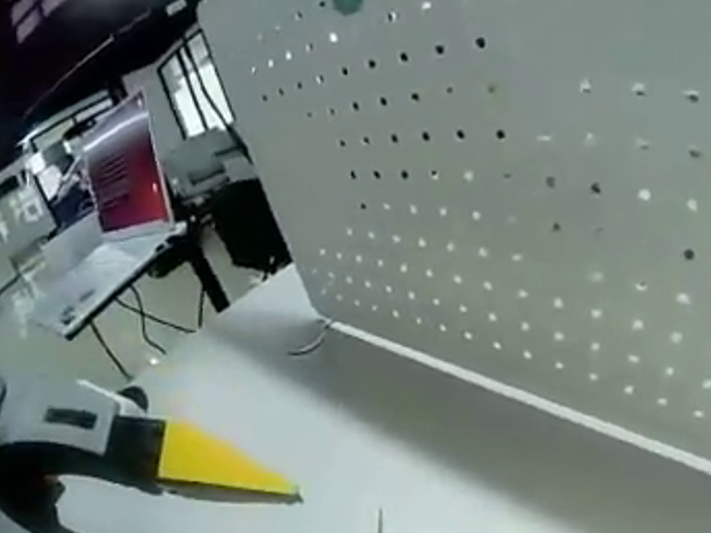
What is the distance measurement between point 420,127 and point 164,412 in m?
0.402

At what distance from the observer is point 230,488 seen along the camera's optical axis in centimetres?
11.7

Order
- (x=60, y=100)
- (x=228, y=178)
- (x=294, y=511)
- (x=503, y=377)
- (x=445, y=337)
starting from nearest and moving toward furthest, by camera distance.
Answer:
1. (x=294, y=511)
2. (x=503, y=377)
3. (x=445, y=337)
4. (x=60, y=100)
5. (x=228, y=178)

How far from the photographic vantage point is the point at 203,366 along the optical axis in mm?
500

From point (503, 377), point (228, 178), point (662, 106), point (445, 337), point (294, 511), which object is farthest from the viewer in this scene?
point (228, 178)

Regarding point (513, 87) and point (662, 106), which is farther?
point (513, 87)

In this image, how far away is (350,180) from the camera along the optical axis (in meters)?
0.329

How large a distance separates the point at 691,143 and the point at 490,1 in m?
0.113

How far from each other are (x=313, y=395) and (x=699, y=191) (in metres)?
0.351

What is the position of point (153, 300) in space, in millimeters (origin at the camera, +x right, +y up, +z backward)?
(-1485, -200, -2981)

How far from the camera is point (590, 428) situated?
26.5 cm

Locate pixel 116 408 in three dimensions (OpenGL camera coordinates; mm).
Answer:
(-86, -46, -132)

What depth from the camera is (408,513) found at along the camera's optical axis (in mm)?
256

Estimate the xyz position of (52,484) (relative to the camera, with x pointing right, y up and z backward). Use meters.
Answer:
(-0.120, -0.076, -0.123)

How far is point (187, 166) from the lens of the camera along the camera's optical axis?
3.815 m

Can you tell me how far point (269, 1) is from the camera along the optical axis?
27.8 cm

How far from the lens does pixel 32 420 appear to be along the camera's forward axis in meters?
0.124

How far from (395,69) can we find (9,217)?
570.4cm

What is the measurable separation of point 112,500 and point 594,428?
44.0cm

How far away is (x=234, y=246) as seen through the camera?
2829mm

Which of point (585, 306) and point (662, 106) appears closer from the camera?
point (662, 106)

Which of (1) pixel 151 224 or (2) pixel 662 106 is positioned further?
(1) pixel 151 224

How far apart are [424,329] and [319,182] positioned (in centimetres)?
15.1
